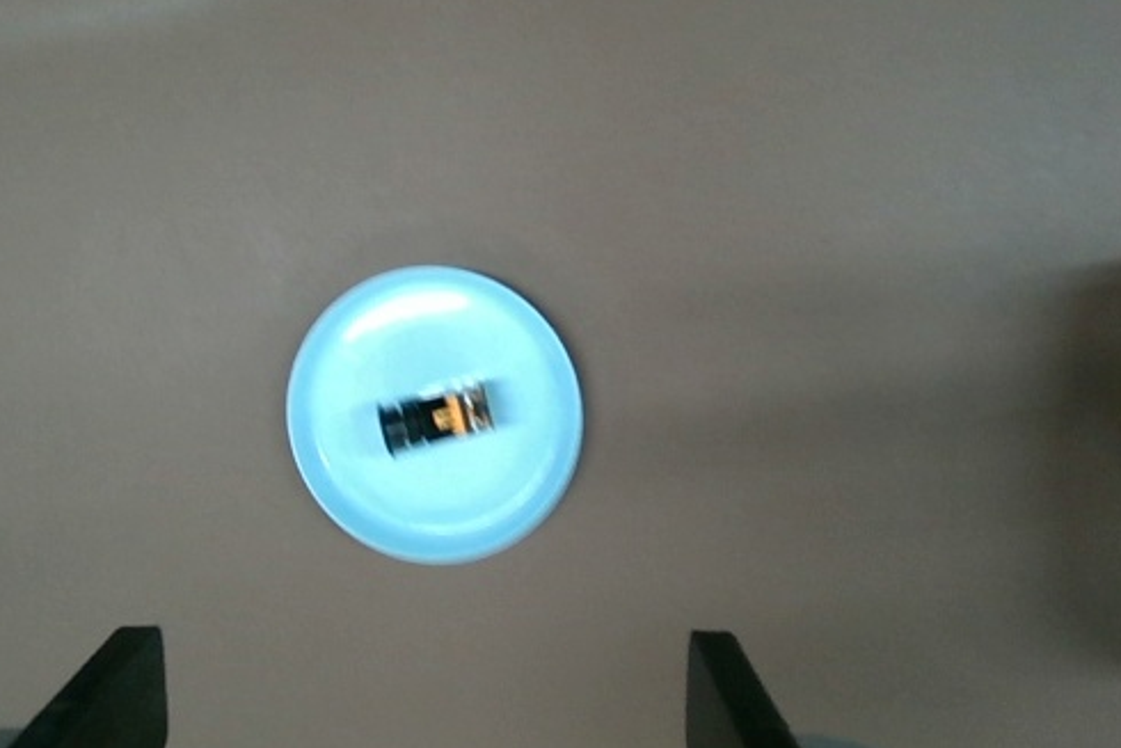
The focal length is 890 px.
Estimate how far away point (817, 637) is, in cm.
56.0
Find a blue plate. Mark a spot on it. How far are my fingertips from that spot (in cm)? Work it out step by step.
Where the fingertips would meet: pixel (427, 679), depth ≈ 16.4 cm
Blue plate: pixel (422, 332), depth ≈ 56.1 cm
Forward = object depth - fingertip depth = 56.1 - 16.4 = 39.7 cm
Right of the fingertips ≈ -2.8 cm
Down from the fingertips ≈ -6.9 cm
Straight-line distance = √(forward² + right² + down²) = √(39.7² + (-2.8)² + (-6.9)²) = 40.4 cm
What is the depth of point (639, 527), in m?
0.56
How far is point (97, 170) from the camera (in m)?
0.58
